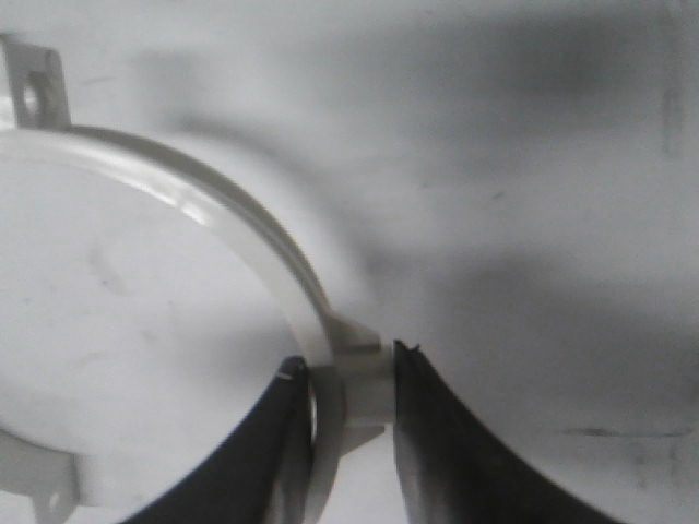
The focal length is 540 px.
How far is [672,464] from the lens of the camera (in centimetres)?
15.5

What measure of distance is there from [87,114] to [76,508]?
13.2 cm

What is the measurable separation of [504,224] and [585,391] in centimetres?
5.4

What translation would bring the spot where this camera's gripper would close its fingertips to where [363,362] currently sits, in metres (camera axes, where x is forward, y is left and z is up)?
(-0.003, -0.001, 0.008)

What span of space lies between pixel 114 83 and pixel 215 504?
0.405 feet

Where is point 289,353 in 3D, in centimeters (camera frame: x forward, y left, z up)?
(16.2, 1.7, -3.1)

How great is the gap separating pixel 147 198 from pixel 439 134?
0.08 m

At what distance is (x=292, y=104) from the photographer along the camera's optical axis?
0.14 metres

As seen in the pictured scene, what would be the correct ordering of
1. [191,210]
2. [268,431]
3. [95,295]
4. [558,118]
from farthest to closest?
[95,295] > [558,118] > [191,210] > [268,431]

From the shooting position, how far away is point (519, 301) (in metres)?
0.15

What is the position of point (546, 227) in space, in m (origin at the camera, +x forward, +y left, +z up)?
(0.144, -0.054, 0.006)

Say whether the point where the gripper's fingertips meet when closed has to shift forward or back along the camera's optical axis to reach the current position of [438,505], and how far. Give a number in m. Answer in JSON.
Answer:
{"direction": "back", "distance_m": 0.045}

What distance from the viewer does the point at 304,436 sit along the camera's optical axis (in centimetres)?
9.3

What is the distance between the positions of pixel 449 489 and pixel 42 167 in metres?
0.15

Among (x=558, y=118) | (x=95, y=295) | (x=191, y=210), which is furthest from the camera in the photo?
(x=95, y=295)

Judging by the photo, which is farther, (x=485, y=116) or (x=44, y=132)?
(x=485, y=116)

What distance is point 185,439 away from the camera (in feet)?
0.57

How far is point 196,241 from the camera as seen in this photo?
157 millimetres

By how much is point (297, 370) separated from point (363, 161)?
2.56 inches

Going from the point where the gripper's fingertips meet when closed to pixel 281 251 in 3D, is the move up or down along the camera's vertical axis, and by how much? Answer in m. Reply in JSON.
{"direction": "up", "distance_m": 0.031}

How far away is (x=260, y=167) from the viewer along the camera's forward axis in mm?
150

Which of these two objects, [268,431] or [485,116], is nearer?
[268,431]

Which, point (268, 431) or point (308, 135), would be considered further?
point (308, 135)

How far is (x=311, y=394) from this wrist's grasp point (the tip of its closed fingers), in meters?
0.01

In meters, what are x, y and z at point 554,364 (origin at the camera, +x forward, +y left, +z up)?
(0.153, -0.059, -0.032)

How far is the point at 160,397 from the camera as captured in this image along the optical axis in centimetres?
17.1

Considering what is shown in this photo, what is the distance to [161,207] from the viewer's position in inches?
6.15
